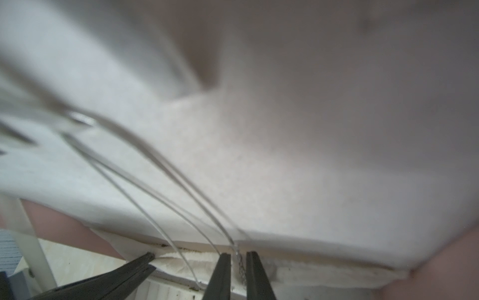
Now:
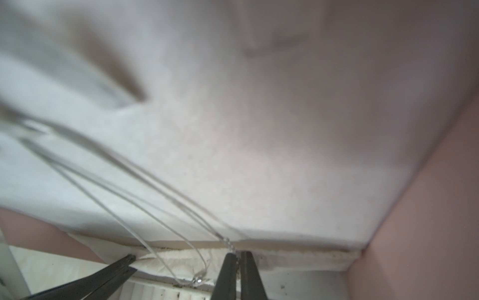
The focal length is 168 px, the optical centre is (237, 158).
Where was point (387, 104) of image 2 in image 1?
out of view
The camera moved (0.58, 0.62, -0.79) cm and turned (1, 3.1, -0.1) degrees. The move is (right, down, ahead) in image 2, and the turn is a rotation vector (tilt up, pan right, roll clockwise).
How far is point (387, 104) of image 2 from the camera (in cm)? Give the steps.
Match in image 1: out of view, so can't triangulate
Estimated depth ≈ 4.0 cm
